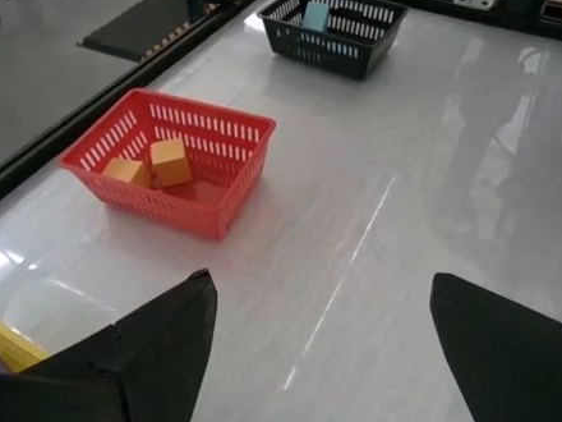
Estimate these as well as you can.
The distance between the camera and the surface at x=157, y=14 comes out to 245.5 centimeters.
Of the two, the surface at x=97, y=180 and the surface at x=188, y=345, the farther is the surface at x=97, y=180.
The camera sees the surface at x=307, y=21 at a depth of 53.9 centimeters.
